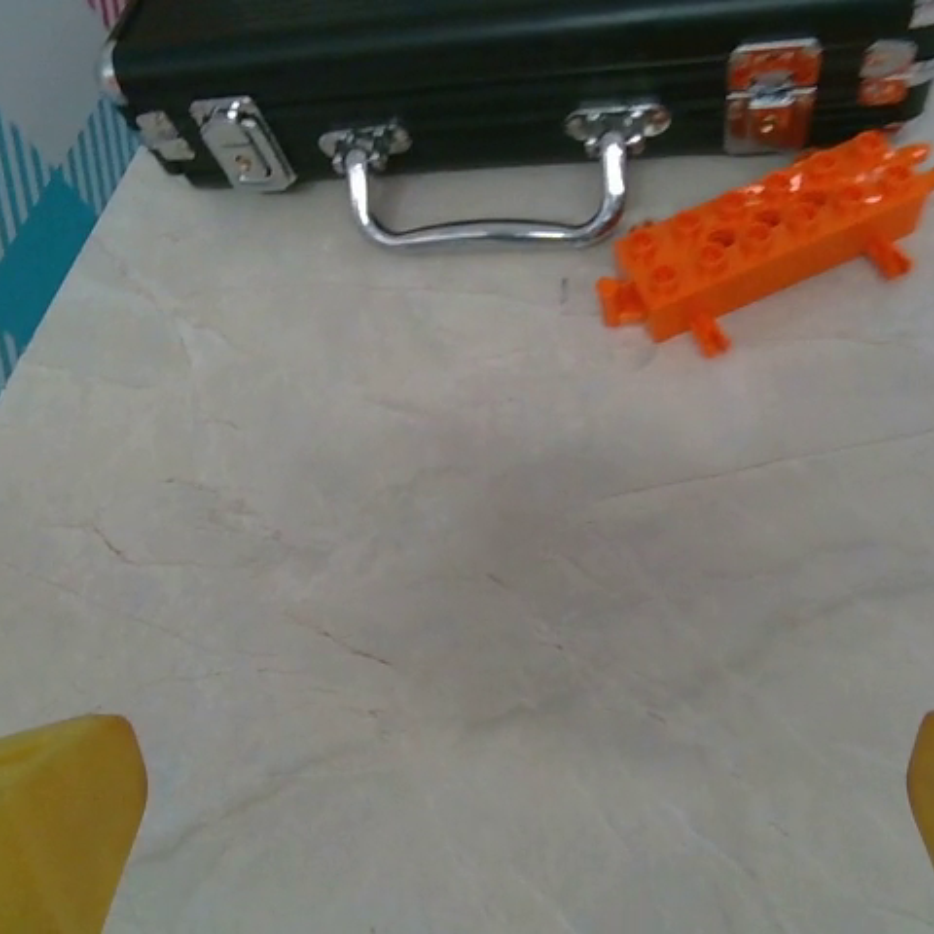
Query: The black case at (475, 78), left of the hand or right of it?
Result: left
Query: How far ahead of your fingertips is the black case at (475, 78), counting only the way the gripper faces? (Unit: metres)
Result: 0.227
